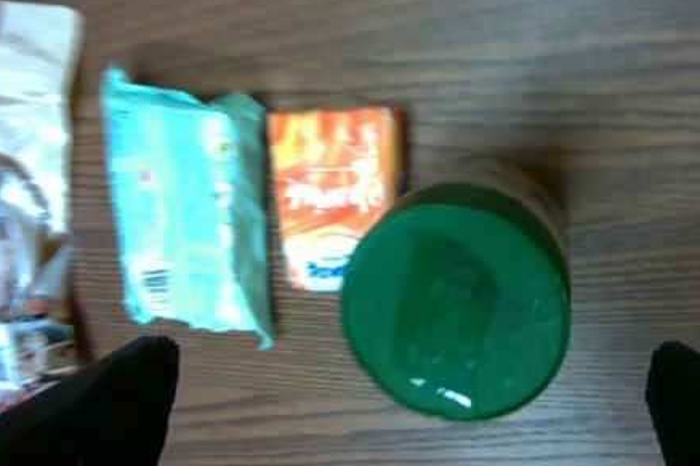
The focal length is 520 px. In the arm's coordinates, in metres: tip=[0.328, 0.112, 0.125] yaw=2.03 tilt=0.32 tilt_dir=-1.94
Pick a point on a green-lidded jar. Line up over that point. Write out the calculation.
Green-lidded jar: pixel (457, 274)
Where the gripper would land: (455, 270)
Gap right in the picture ~ 0.000 m
Gap up in the picture ~ -0.001 m
Picture right, in the arm's axes = (cos(yaw), sin(yaw)) = (cos(2.03), sin(2.03)) = (-0.443, 0.896)
Picture up, in the arm's axes = (-sin(yaw), cos(yaw)) = (-0.896, -0.443)
Move = gap right * picture right + gap up * picture up = 0.000 * (-0.443, 0.896) + (-0.001) * (-0.896, -0.443) = (0.001, 0.000) m
Goal = tip + move = (0.328, 0.112) + (0.001, 0.000) = (0.329, 0.112) m
Length of the move = sqrt(0.001**2 + 0.000**2) = 0.001 m
Lined up before the move (within 0.02 m)? 0.001 < 0.02, so yes
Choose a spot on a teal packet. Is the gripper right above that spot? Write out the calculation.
Teal packet: pixel (186, 146)
Where the gripper would land: (455, 270)
Gap right in the picture ~ -0.123 m
Gap up in the picture ~ 0.023 m
Picture right, in the arm's axes = (cos(yaw), sin(yaw)) = (cos(2.03), sin(2.03)) = (-0.443, 0.896)
Picture up, in the arm's axes = (-sin(yaw), cos(yaw)) = (-0.896, -0.443)
Move = gap right * picture right + gap up * picture up = -0.123 * (-0.443, 0.896) + 0.023 * (-0.896, -0.443) = (0.034, -0.120) m
Goal = tip + move = (0.328, 0.112) + (0.034, -0.120) = (0.362, -0.008) m
Length of the move = sqrt(0.034**2 + (-0.120)**2) = 0.125 m
Lined up (within 0.02 m)? 0.125 >= 0.02, so no
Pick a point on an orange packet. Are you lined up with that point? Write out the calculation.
Orange packet: pixel (335, 146)
Where the gripper would land: (455, 270)
Gap right in the picture ~ -0.057 m
Gap up in the picture ~ 0.025 m
Picture right, in the arm's axes = (cos(yaw), sin(yaw)) = (cos(2.03), sin(2.03)) = (-0.443, 0.896)
Picture up, in the arm's axes = (-sin(yaw), cos(yaw)) = (-0.896, -0.443)
Move = gap right * picture right + gap up * picture up = -0.057 * (-0.443, 0.896) + 0.025 * (-0.896, -0.443) = (0.003, -0.062) m
Goal = tip + move = (0.328, 0.112) + (0.003, -0.062) = (0.331, 0.050) m
Length of the move = sqrt(0.003**2 + (-0.062)**2) = 0.062 m
Lined up (within 0.02 m)? 0.062 >= 0.02, so no
